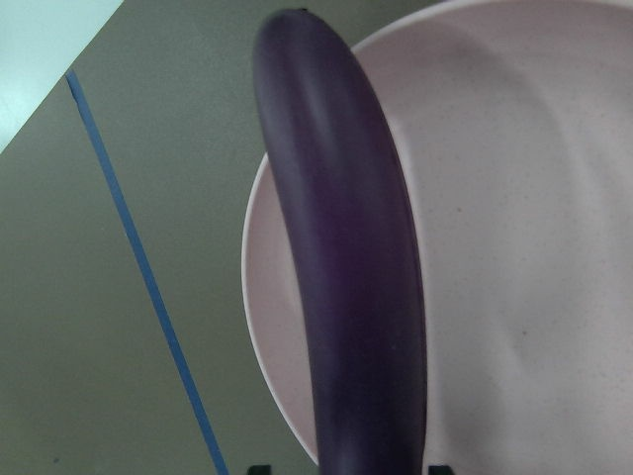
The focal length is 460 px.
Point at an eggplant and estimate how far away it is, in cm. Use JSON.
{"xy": [345, 297], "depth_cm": 12.0}
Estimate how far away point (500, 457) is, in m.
0.18
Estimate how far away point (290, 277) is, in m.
0.21
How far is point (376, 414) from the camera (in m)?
0.13
